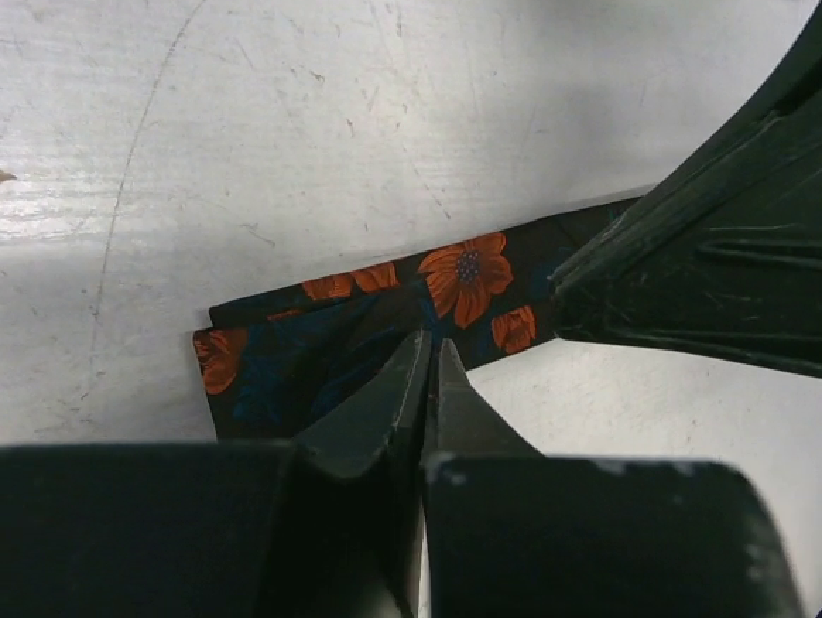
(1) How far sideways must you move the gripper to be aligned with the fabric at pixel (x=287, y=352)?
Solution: left: 41 mm
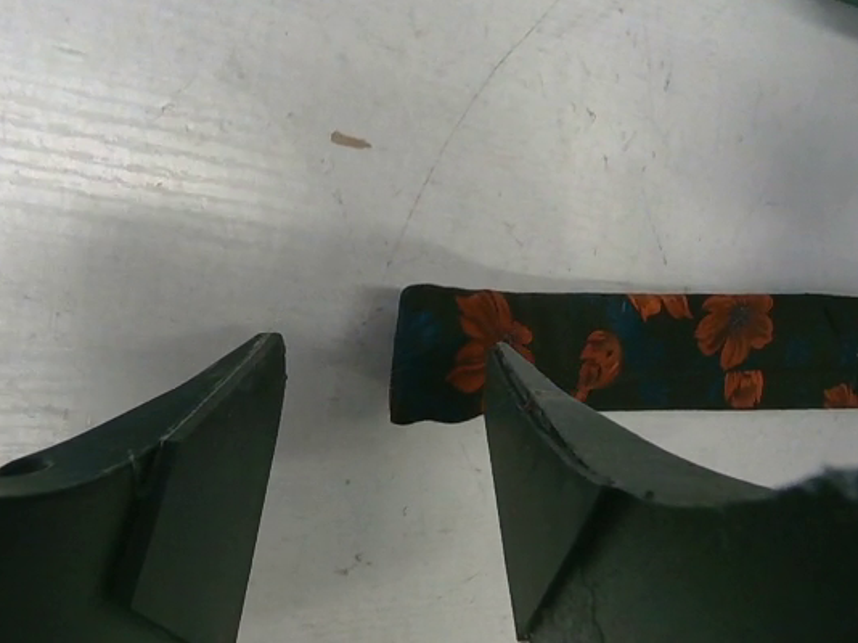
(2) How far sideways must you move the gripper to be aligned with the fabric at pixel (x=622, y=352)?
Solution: right: 79 mm
